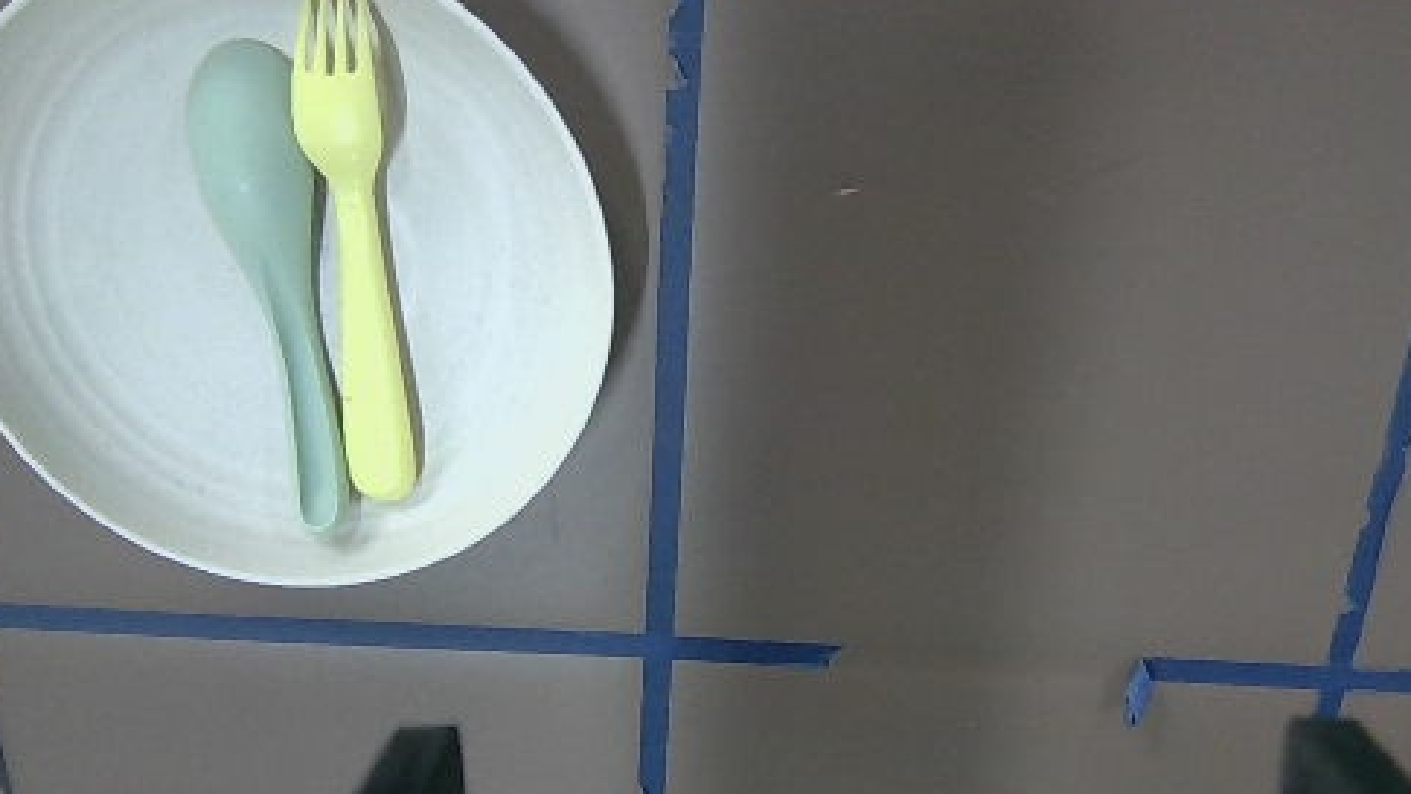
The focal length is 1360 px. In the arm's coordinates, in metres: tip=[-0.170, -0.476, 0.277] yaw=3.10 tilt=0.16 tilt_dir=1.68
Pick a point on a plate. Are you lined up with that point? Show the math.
Plate: pixel (103, 324)
Spot straight below the gripper: (804, 226)
Error right in the picture ~ -0.217 m
Error up in the picture ~ -0.024 m
Picture right, in the arm's axes = (cos(yaw), sin(yaw)) = (cos(3.10), sin(3.10)) = (-0.999, 0.042)
Picture up, in the arm's axes = (-sin(yaw), cos(yaw)) = (-0.042, -0.999)
Move = error right * picture right + error up * picture up = -0.217 * (-0.999, 0.042) + (-0.024) * (-0.042, -0.999) = (0.218, 0.015) m
New position = tip + move = (-0.170, -0.476) + (0.218, 0.015) = (0.048, -0.461) m
Distance to move = sqrt(0.218**2 + 0.015**2) = 0.219 m
Lined up (within 0.02 m)? 0.219 >= 0.02, so no
